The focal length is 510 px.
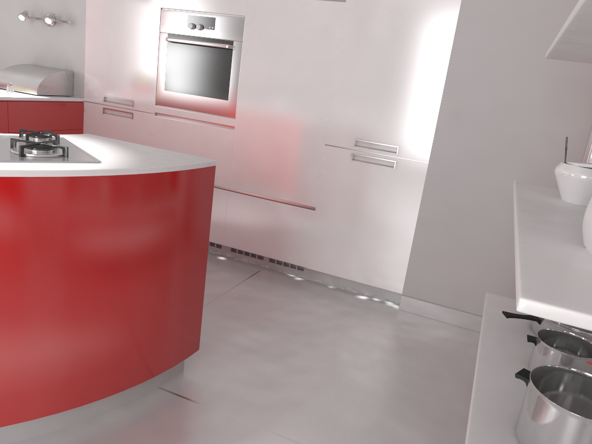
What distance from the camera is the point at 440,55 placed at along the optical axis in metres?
2.64

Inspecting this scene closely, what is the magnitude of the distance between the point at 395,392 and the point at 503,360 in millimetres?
606

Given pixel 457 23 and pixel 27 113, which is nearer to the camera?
pixel 457 23

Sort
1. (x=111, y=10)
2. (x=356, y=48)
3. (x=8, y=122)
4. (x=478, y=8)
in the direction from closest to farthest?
(x=478, y=8)
(x=356, y=48)
(x=8, y=122)
(x=111, y=10)

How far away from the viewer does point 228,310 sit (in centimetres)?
269

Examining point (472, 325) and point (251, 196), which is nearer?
point (472, 325)

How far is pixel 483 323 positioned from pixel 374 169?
1200mm

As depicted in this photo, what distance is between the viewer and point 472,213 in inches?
108

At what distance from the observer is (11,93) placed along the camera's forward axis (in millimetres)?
3188

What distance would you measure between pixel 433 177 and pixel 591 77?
2.83 ft

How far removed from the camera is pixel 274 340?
245cm

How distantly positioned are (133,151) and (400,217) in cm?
159

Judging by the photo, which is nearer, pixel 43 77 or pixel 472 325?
pixel 472 325

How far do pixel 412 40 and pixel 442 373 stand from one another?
1679 mm

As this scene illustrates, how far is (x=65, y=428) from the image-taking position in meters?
1.70

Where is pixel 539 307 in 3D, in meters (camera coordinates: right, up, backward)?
(0.38, -0.13, -0.80)

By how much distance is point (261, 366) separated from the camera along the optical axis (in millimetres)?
2214

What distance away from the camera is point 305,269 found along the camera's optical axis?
324 centimetres

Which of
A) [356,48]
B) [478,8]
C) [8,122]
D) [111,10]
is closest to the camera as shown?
[478,8]

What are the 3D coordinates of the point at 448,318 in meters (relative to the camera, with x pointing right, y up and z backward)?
(0.86, -0.54, -2.89)

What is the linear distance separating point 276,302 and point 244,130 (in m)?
1.07

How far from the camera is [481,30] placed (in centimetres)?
255

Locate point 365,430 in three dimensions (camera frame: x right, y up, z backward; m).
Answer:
(0.25, -0.77, -1.89)
